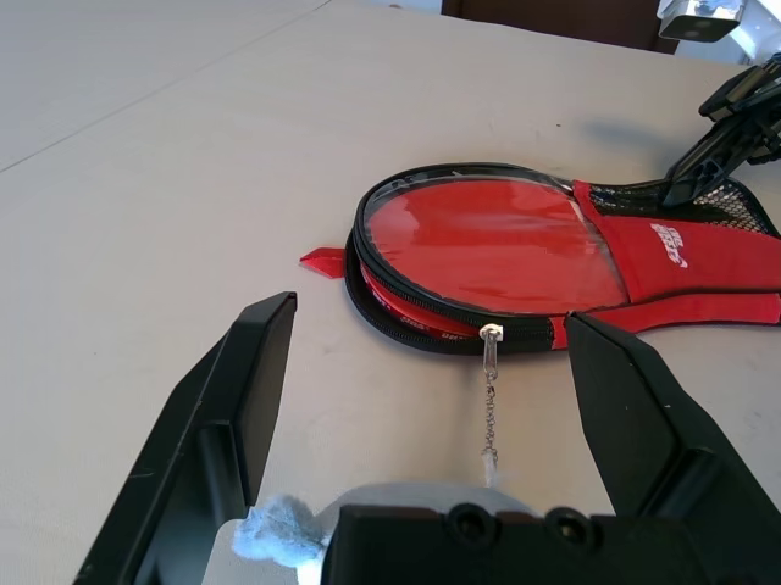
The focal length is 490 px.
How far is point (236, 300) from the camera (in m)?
0.270
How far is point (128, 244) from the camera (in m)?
0.301
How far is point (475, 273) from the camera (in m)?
0.275
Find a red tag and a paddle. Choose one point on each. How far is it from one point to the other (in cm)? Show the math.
Red tag: at (325, 261), depth ~ 28.7 cm
Paddle: at (489, 238), depth ~ 29.5 cm
Difference in the image plane ~ 10.0 cm
Depth difference = 29.5 - 28.7 = 0.8 cm
Distance = sqrt(difference in the image plane**2 + depth difference**2) = sqrt(10.0**2 + 0.8**2) = 10.0 cm
